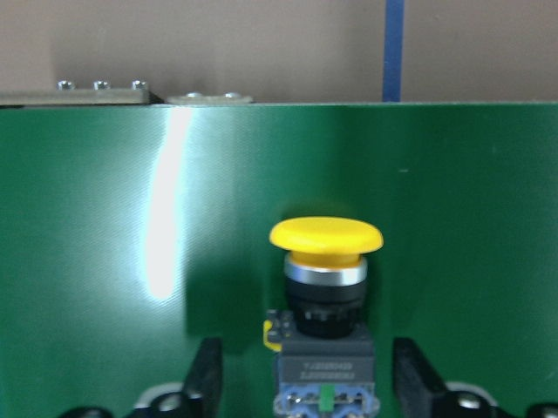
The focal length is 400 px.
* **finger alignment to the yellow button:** right: 0.1 cm, up: 4.8 cm
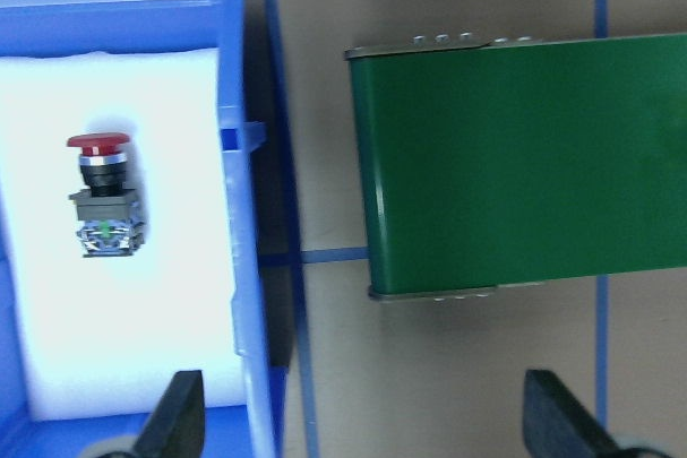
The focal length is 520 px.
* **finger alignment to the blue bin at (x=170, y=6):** left: 10.7 cm, up: 15.0 cm
